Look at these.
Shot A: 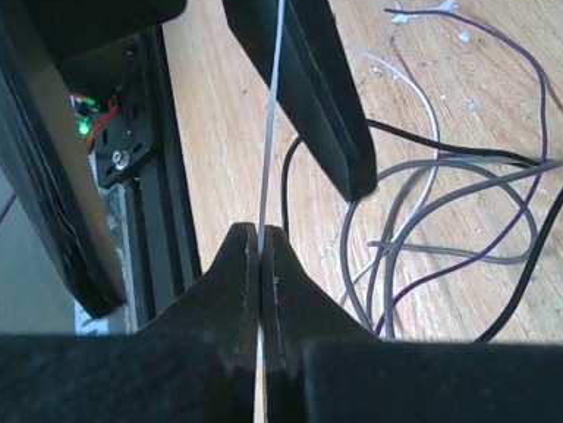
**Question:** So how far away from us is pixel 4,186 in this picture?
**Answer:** 59.5 centimetres or so.

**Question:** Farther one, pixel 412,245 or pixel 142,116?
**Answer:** pixel 142,116

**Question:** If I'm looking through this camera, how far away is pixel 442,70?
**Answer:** Its depth is about 29.8 centimetres.

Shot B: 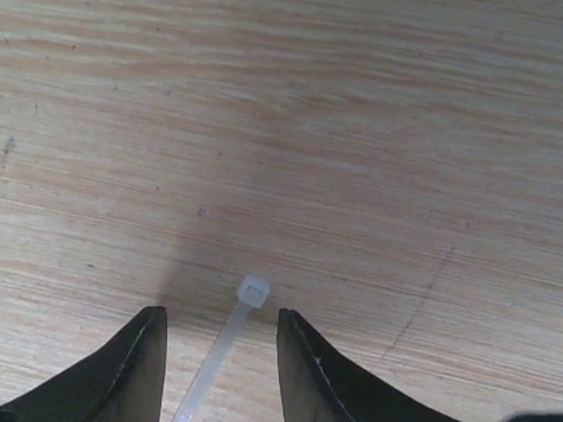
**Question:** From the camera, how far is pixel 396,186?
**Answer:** It's about 15.1 centimetres away.

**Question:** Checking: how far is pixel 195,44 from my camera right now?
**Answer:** About 14.1 centimetres.

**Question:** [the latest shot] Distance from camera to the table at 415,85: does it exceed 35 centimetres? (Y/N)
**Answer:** N

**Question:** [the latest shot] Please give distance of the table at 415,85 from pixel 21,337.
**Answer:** It comes to 12.9 centimetres.

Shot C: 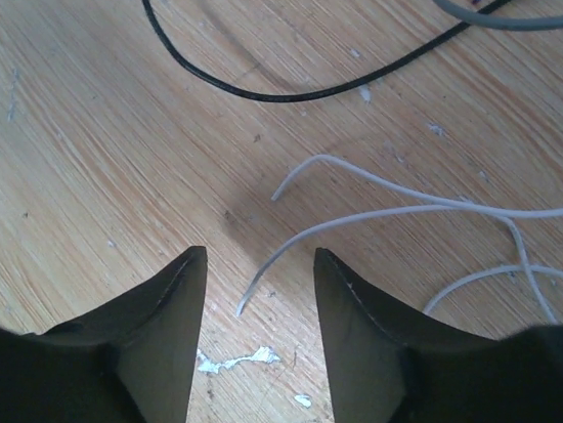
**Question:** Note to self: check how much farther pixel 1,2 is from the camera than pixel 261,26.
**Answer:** Around 3.6 centimetres deeper.

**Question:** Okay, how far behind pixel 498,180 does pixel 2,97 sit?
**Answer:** Pixel 2,97 is 6.0 centimetres farther back.

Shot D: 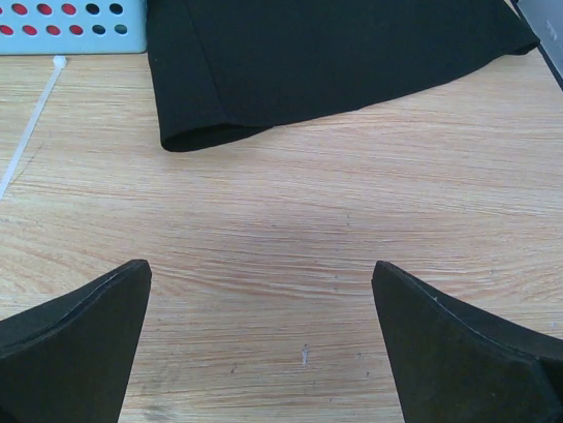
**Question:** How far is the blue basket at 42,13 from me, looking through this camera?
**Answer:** The camera is 25.5 centimetres from the blue basket at 42,13.

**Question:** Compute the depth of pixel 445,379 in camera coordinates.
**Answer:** 8.8 centimetres.

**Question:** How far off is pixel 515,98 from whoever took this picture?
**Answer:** I'd say 33.0 centimetres.

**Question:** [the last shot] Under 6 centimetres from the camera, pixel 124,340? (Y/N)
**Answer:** N

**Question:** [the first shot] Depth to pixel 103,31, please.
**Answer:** Close to 14.2 centimetres.

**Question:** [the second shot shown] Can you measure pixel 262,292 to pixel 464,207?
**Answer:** Approximately 6.0 centimetres.

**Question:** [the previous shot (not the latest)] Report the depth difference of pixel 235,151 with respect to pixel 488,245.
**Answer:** Pixel 235,151 sits 2.3 centimetres further back.

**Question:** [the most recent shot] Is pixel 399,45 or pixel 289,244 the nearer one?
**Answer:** Pixel 289,244 is closer to the camera.

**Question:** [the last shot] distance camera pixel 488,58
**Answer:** Maybe 33.5 centimetres.

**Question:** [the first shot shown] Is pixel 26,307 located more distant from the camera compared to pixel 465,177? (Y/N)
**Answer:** Y

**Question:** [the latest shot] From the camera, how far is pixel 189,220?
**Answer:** 23.1 centimetres from the camera.

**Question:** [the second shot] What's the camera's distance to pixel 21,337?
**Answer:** About 14.9 centimetres from the camera.

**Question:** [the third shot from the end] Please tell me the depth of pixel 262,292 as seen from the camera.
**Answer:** Roughly 15.3 centimetres from the viewpoint.

